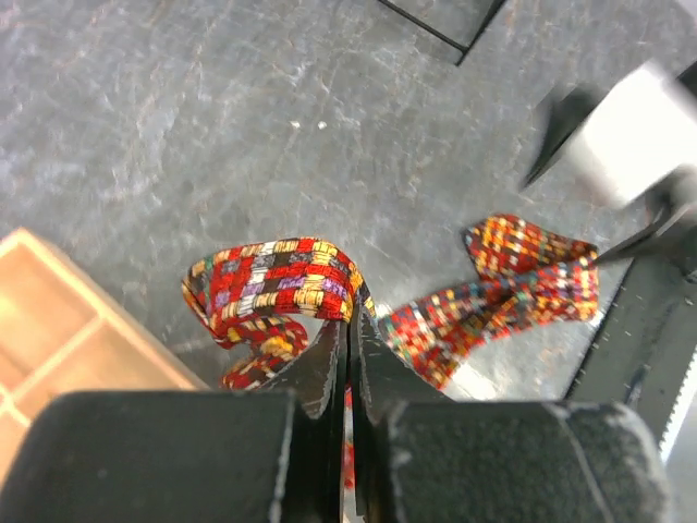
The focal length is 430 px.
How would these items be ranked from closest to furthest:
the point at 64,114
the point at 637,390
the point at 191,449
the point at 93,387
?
the point at 191,449 → the point at 93,387 → the point at 64,114 → the point at 637,390

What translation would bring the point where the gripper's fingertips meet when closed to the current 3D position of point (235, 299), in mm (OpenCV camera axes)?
(-41, -6, 6)

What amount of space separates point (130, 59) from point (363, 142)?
22.0 centimetres

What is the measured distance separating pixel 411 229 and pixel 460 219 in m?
0.055

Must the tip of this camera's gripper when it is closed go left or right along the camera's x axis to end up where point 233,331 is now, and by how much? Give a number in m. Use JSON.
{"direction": "left", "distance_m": 0.044}

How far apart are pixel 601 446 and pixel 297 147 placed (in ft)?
1.289

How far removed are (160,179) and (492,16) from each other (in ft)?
1.300

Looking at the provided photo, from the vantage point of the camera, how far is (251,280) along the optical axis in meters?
0.156

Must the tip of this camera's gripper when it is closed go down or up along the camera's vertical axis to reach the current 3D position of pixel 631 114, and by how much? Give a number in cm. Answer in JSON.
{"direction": "up", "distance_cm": 8.5}

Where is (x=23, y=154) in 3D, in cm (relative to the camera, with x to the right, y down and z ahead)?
(-26.5, -8.7, 33.8)

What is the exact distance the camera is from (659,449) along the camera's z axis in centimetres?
43.4

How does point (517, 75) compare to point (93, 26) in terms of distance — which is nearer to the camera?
point (93, 26)

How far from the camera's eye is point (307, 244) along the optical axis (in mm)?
157

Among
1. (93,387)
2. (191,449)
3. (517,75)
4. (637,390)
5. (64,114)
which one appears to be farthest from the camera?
(517,75)

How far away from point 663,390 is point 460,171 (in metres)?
0.319

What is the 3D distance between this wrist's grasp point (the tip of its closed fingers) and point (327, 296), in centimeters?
1.6

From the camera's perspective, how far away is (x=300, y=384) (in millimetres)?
83

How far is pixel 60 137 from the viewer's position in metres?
0.347

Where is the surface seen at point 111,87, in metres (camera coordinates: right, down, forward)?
(-0.210, -0.151, 0.365)

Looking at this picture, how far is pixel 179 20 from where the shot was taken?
392 mm

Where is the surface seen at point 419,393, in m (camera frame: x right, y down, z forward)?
(0.012, 0.023, 0.077)

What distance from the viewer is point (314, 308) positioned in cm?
13.7

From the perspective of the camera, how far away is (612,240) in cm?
47.5

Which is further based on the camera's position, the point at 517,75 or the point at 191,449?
the point at 517,75

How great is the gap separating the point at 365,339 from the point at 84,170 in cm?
34.1

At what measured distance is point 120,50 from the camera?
37.3 centimetres

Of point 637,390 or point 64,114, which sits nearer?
point 64,114
